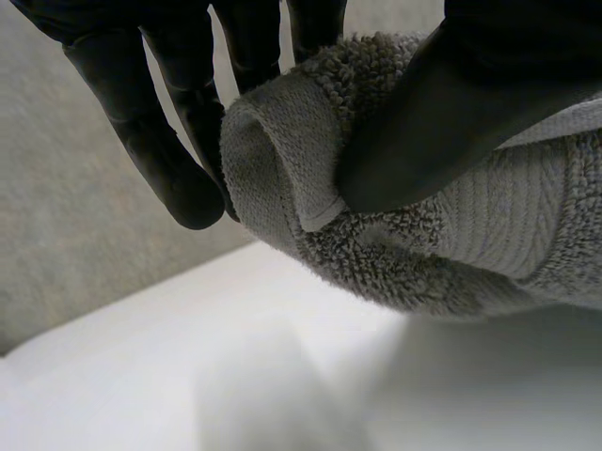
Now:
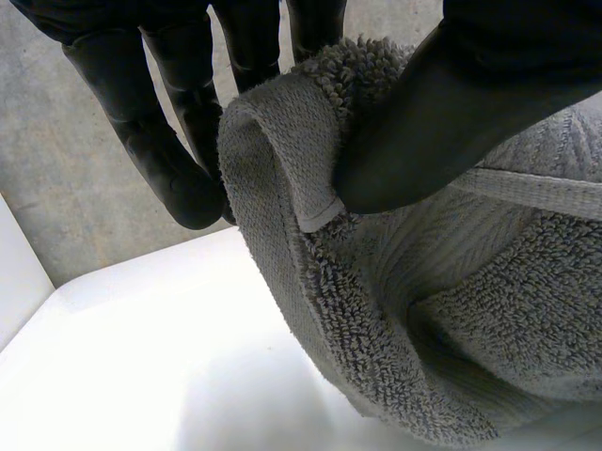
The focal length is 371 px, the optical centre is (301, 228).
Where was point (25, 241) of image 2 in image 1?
out of view
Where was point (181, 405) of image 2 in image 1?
out of view
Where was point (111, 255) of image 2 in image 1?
[65, 312]
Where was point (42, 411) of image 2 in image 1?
out of view
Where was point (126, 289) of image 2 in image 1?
[79, 351]
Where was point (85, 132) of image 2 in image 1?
[25, 187]
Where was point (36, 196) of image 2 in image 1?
out of view
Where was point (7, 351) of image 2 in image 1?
out of view
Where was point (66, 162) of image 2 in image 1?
[6, 219]
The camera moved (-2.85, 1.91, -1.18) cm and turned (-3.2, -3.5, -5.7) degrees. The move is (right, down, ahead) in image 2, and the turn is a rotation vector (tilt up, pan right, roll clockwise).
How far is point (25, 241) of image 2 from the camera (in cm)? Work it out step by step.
In image 1: out of view, so can't triangulate
Depth ≈ 57.7 cm
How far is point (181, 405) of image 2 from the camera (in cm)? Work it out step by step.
In image 1: out of view, so can't triangulate
Depth ≈ 27.2 cm
